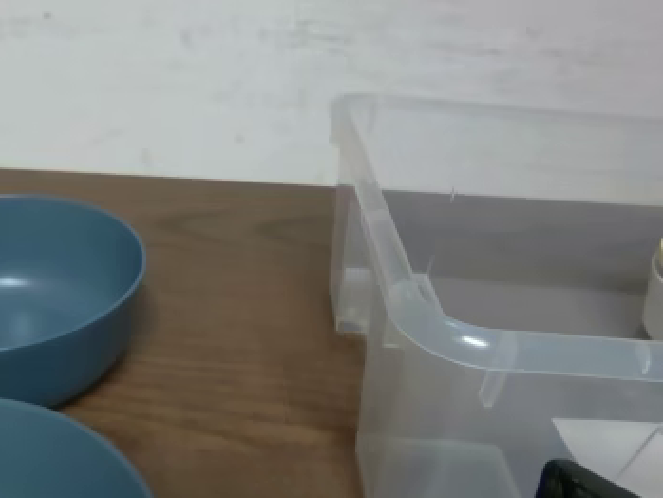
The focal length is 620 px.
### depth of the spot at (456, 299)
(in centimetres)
Depth: 46.7 cm.

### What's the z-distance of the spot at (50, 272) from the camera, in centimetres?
38.9 cm.

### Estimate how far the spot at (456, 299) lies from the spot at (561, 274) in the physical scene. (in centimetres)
Close to 9.2 cm.

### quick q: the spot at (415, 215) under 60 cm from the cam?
yep

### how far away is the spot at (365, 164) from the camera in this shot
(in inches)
The spot at (365, 164) sits about 12.5 in away.

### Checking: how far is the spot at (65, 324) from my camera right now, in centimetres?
37.1 cm.

